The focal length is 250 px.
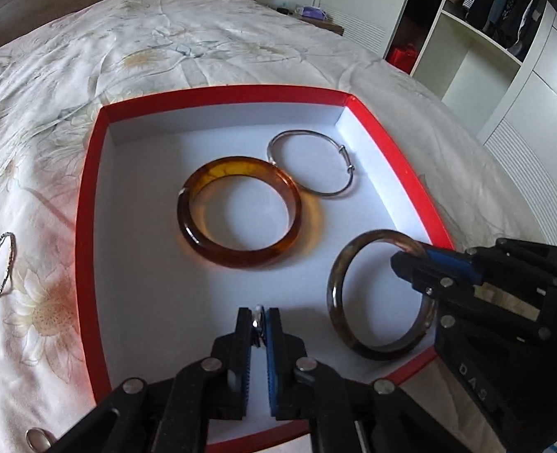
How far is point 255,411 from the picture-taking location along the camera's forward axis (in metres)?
0.097

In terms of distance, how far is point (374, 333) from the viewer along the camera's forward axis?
131mm

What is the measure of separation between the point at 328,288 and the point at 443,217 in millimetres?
140

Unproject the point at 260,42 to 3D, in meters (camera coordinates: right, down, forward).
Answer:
(-0.025, -0.329, 0.363)

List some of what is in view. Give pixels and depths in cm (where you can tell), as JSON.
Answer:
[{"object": "thin silver bangle", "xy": [312, 164]}, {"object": "amber bangle", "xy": [237, 218]}, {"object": "bed", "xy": [180, 41], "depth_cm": 33.9}, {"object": "ring", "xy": [258, 321]}]

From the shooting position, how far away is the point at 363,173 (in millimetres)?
200

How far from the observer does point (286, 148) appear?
19.3 centimetres

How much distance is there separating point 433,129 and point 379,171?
0.167 m

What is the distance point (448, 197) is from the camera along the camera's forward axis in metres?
0.209

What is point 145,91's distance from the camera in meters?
0.217

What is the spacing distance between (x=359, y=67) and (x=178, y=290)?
0.426 metres

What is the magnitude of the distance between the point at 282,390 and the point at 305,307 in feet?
0.226

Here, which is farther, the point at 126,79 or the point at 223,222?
the point at 126,79

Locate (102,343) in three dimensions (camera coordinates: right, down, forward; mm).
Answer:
(-74, 48, 79)

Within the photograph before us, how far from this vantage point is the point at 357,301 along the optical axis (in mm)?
139

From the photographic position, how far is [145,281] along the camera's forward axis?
0.118 meters

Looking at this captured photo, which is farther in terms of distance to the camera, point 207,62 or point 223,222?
point 207,62

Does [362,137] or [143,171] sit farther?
[362,137]
